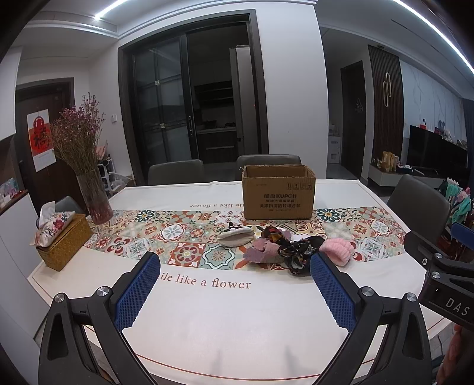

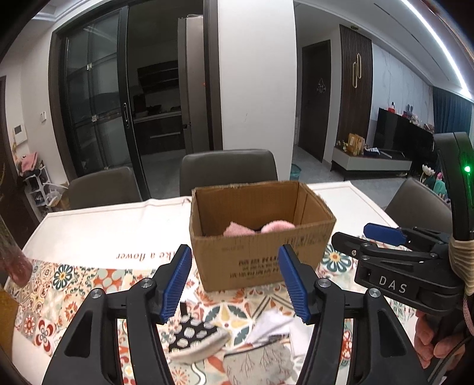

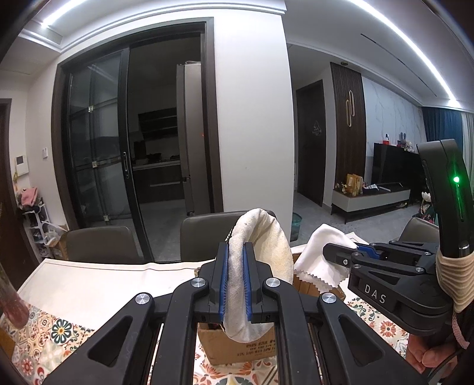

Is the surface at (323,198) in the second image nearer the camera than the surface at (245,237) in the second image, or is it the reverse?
the surface at (245,237) in the second image
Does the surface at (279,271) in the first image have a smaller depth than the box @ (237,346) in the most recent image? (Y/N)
N
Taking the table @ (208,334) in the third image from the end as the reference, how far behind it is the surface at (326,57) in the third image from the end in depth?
about 234 cm
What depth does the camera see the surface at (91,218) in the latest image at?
about 139 cm
